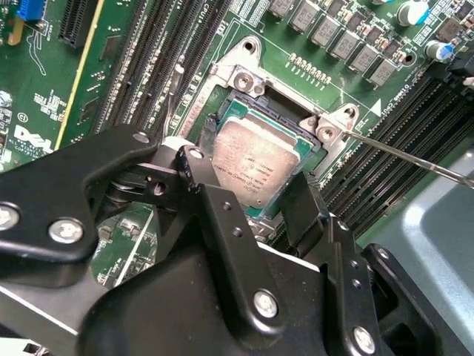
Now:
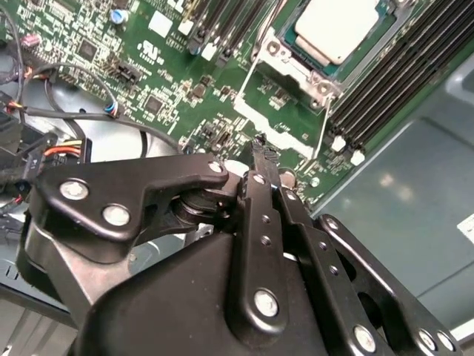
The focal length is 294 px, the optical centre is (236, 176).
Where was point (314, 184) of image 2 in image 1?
hidden
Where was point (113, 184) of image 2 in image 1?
on the gripper
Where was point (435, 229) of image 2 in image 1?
out of view
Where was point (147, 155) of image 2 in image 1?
hidden
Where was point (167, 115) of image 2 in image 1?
hidden
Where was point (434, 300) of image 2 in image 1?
out of view
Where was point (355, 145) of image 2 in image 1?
hidden
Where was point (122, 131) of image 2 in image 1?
hidden
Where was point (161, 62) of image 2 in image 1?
hidden
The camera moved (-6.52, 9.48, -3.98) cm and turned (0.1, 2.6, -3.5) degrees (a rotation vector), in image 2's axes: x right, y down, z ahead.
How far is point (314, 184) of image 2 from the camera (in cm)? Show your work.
Match in image 1: hidden, so can't triangulate
Estimated depth ≈ 25.5 cm
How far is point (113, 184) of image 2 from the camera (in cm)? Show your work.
Match in image 1: it moves with the camera, so can't triangulate
Estimated depth ≈ 7.8 cm
